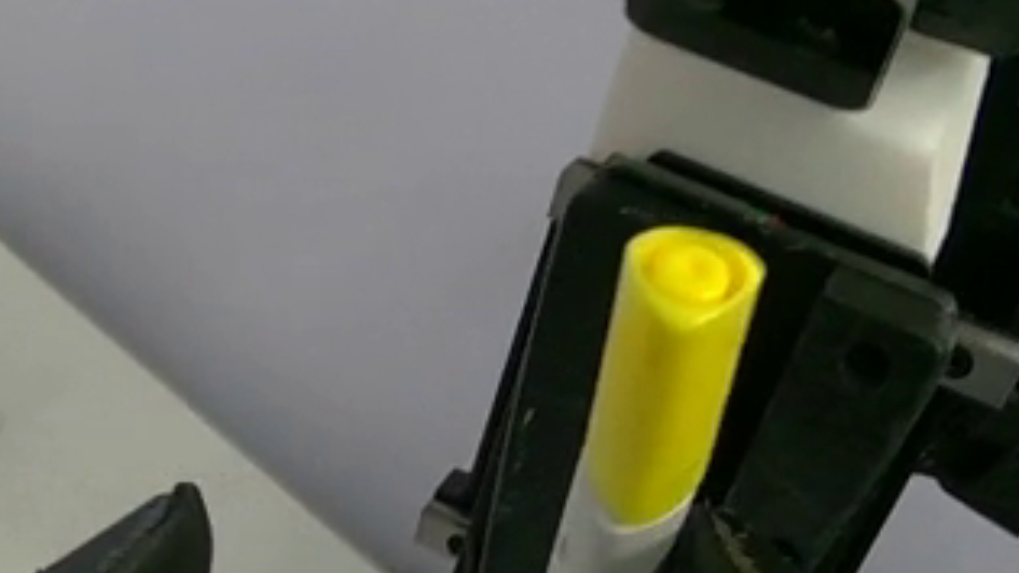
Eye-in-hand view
Operator: How wide must the gripper open to fit around the yellow cap?
Robot: 1.2 cm or so.
Operator: Please tell me the depth of the yellow cap as seen from the camera.
Robot: Somewhere near 11.1 cm.
